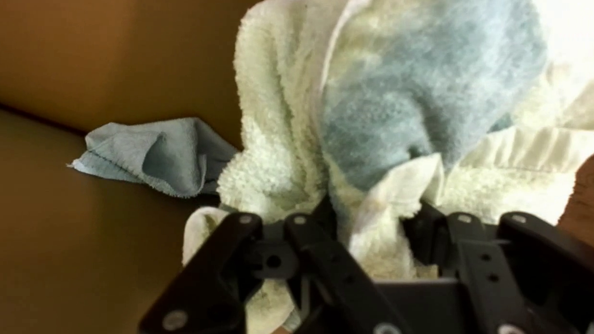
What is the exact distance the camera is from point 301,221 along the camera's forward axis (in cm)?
11.9

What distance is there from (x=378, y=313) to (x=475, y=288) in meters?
0.03

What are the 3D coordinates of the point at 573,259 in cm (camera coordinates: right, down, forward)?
(7.8, 2.6, 9.8)

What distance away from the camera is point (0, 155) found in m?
0.37

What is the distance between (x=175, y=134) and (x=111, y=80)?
3.93 inches

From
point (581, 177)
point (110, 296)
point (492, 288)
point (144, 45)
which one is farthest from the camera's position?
point (581, 177)

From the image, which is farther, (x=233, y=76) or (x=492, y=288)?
(x=233, y=76)

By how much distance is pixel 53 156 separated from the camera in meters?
0.41

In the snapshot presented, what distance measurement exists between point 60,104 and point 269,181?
1.342 feet

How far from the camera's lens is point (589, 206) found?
2.934 feet

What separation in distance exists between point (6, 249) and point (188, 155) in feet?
0.57

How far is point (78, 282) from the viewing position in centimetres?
26.6

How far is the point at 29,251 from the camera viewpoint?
0.28m

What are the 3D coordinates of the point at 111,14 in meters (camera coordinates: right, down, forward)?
(-0.196, -0.161, 0.377)

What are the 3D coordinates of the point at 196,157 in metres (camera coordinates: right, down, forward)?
(-0.112, -0.011, 0.397)

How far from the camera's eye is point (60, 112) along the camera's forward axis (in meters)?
0.44

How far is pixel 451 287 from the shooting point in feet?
0.30

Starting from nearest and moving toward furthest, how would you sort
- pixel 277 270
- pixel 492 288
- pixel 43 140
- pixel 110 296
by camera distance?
pixel 492 288
pixel 277 270
pixel 110 296
pixel 43 140

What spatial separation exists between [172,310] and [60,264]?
0.25 m

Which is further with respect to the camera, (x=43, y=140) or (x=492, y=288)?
(x=43, y=140)

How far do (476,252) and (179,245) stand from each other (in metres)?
0.30

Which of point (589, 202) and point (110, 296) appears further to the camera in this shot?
point (589, 202)

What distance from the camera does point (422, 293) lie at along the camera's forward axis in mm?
89
